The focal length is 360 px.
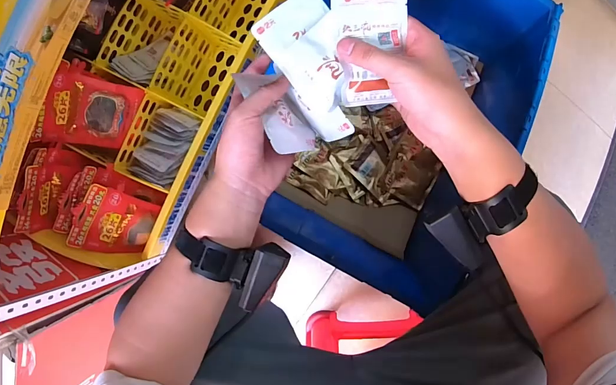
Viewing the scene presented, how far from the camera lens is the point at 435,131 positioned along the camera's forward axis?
0.934 ft

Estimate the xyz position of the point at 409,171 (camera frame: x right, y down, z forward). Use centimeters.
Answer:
(23.6, -4.6, 82.0)

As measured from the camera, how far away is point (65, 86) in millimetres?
487

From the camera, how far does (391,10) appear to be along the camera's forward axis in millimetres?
293

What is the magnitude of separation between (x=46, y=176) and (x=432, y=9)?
2.771ft

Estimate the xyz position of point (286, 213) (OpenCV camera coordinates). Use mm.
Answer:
(-41, 40, 691)

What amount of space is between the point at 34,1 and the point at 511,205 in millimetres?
413

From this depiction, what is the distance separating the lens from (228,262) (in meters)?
0.329

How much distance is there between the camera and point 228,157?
0.332 meters

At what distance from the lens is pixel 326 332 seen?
2.705 feet

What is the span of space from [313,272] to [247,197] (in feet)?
1.987

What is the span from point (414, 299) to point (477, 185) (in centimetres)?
32.3

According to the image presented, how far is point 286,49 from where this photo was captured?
30.4 centimetres

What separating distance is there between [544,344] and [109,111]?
0.705 m

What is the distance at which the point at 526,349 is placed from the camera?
1.108 ft

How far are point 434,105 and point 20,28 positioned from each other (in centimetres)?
32.7

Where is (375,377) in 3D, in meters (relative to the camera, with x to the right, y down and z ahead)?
(0.084, 0.223, 0.392)

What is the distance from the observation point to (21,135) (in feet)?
0.778
